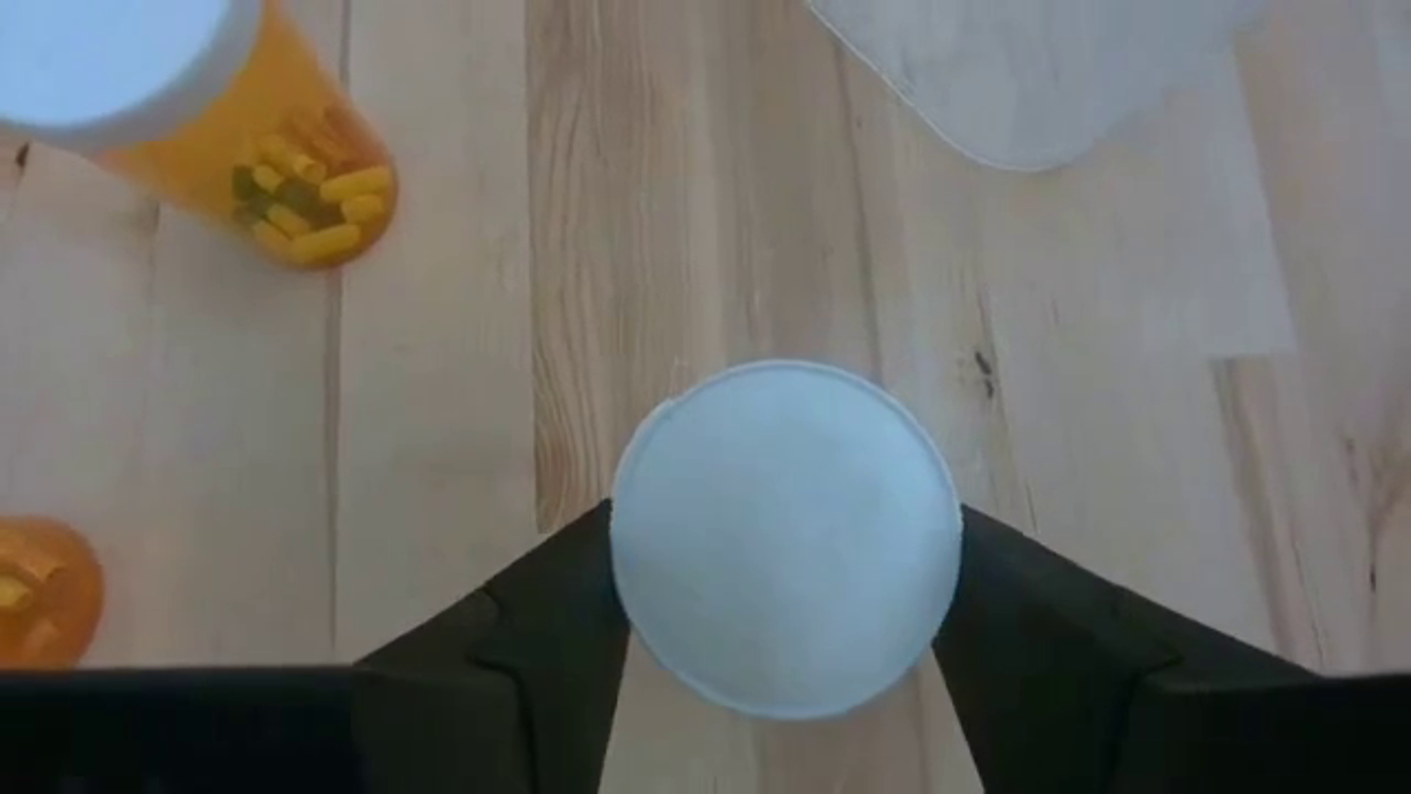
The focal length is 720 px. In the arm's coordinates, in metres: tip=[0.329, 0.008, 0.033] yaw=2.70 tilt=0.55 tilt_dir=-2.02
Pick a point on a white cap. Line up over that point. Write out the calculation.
White cap: at (785, 506)
Spot straight below the gripper: (777, 522)
Gap right in the image ≈ -0.001 m
Gap up in the image ≈ 0.002 m
Image right, in the arm's axes = (cos(yaw), sin(yaw)) = (cos(2.70), sin(2.70)) = (-0.904, 0.427)
Image up, in the arm's axes = (-sin(yaw), cos(yaw)) = (-0.427, -0.904)
Move = gap right · image right + gap up · image up = -0.001 · (-0.904, 0.427) + 0.002 · (-0.427, -0.904) = (0.000, -0.002) m
Target = tip + move = (0.329, 0.008) + (0.000, -0.002) = (0.329, 0.006) m
Length of the move = √(0.000² + (-0.002)²) = 0.002 m
Lined up before moving (within 0.02 m)? 0.002 < 0.02, so yes
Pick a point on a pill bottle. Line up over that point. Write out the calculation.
Pill bottle: at (179, 89)
Spot straight below the gripper: (777, 522)
Gap right in the image ≈ -0.088 m
Gap up in the image ≈ 0.061 m
Image right, in the arm's axes = (cos(yaw), sin(yaw)) = (cos(2.70), sin(2.70)) = (-0.904, 0.427)
Image up, in the arm's axes = (-sin(yaw), cos(yaw)) = (-0.427, -0.904)
Move = gap right · image right + gap up · image up = -0.088 · (-0.904, 0.427) + 0.061 · (-0.427, -0.904) = (0.054, -0.093) m
Target = tip + move = (0.329, 0.008) + (0.054, -0.093) = (0.383, -0.085) m
Length of the move = √(0.054² + (-0.093)²) = 0.108 m
Lined up before moving (within 0.02 m)? 0.108 ≥ 0.02, so no
